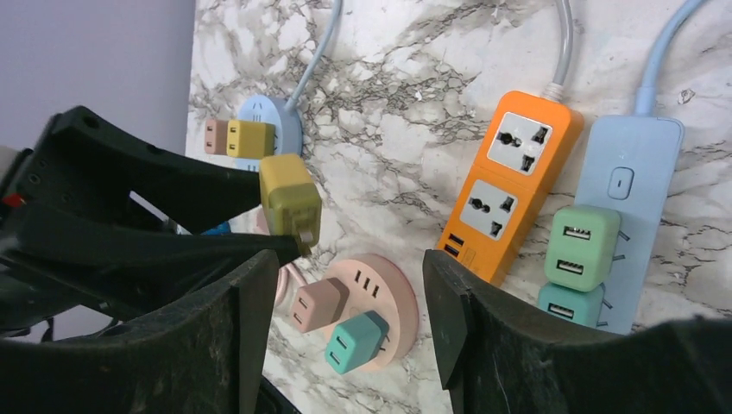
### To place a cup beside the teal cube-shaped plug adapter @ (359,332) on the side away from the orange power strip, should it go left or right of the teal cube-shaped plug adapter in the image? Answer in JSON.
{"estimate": "left"}

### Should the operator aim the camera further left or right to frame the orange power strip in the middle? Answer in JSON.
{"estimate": "right"}

